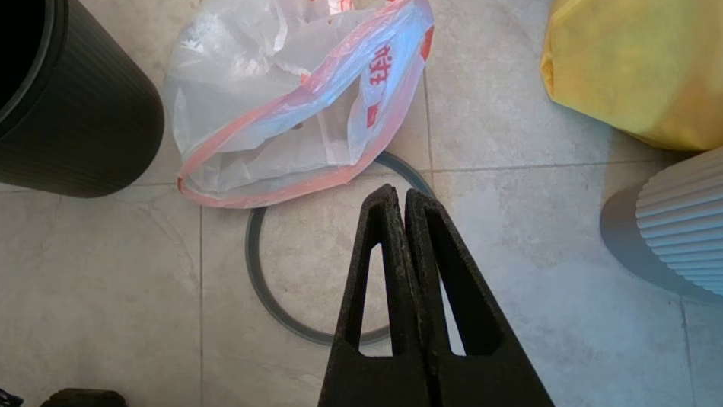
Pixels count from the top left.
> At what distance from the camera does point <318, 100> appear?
18.2 inches
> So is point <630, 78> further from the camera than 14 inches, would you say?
yes
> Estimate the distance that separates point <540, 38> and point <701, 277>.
14.4 inches
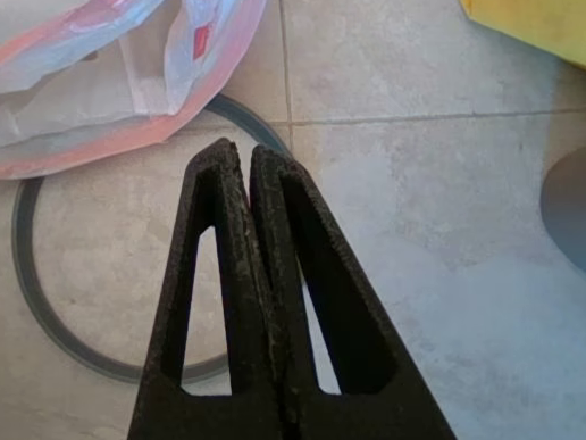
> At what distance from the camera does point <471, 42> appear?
26.4 inches
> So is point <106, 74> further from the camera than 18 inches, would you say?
yes
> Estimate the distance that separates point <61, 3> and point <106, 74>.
3.6 inches
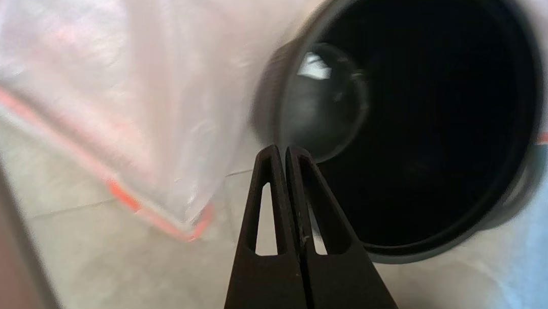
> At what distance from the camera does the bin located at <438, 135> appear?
15.8 inches
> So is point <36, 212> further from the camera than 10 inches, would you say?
yes
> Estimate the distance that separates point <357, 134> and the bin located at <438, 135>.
6.5 inches
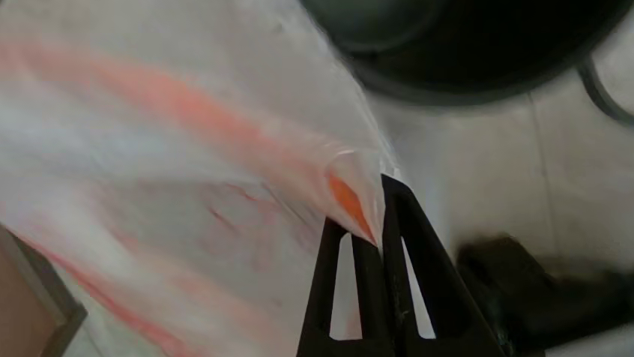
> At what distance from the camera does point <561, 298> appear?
16.6 inches
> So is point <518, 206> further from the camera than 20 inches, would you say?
yes
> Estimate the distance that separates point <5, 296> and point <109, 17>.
11.7 inches
